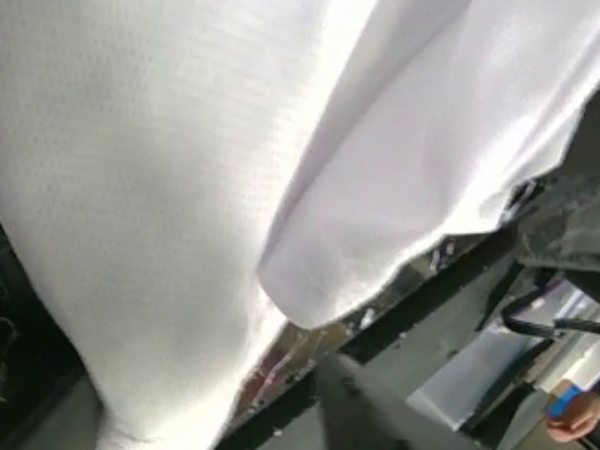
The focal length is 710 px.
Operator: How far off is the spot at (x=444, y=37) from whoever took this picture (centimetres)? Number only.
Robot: 13.2
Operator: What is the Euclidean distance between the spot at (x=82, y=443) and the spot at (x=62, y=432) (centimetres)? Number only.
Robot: 2.2
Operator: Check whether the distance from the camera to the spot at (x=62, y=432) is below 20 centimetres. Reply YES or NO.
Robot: YES
